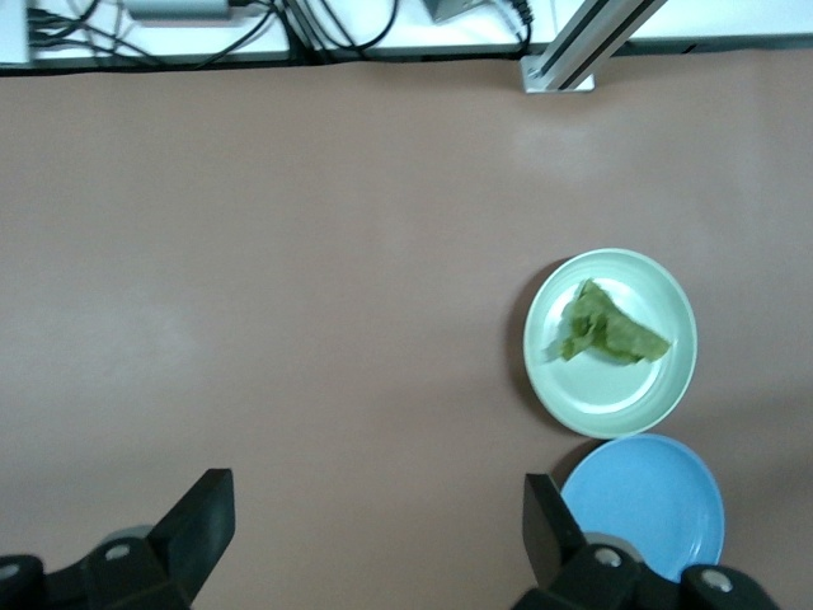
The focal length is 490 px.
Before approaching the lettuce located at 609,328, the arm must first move 0.21 metres to the right and 0.01 metres up.
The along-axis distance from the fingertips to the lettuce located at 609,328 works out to 0.34 metres.
